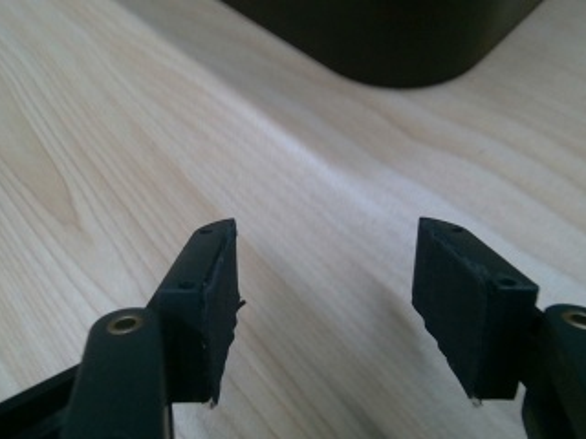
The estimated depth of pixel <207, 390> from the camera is 72 millimetres.
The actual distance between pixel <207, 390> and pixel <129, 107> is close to 126 millimetres.
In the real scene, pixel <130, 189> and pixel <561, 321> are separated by 130 millimetres, point to point.
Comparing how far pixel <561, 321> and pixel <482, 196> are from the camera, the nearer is pixel <561, 321>.
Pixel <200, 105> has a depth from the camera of 157 millimetres.
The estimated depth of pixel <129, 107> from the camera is 159 millimetres.
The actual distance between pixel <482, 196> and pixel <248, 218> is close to 78 millimetres.
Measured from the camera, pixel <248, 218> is 134 millimetres away.
